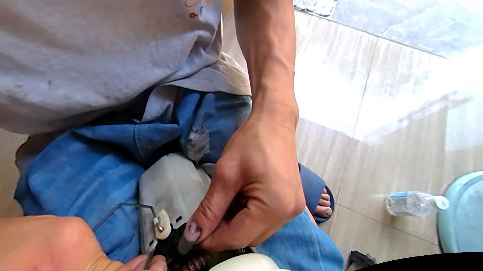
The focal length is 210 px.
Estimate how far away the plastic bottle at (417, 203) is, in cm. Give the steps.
Edges: (384, 203), (449, 203)
Actual span ≈ 16.2 cm
Span in pixels = 449 − 384 = 65 px
Depth = focal length × actual span ÷ span in pixels = 210 × 16.2 ÷ 65 = 52.3 cm
